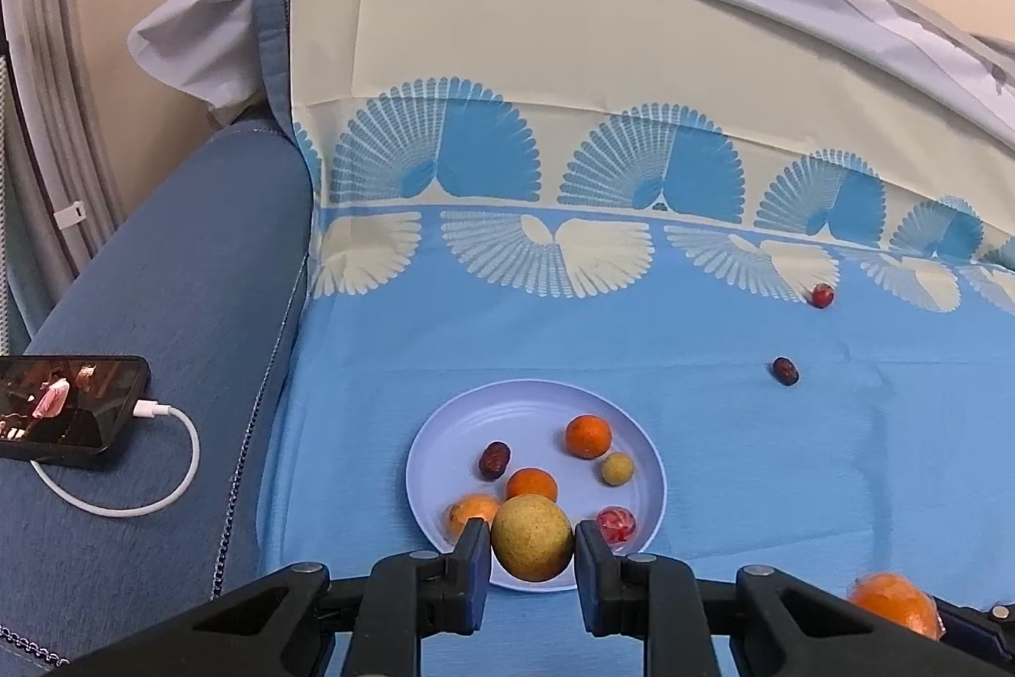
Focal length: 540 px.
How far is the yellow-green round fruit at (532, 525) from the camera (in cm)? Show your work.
Real size ~ 2.3 cm
Edges: (532, 494), (532, 581)
Size in pixels = 581 - 494 = 87 px
Depth = focal length * real size / size in pixels = 540 * 2.3 / 87 = 14.3 cm
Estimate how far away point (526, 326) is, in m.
0.562
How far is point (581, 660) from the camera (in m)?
0.328
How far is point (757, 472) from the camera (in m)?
0.449
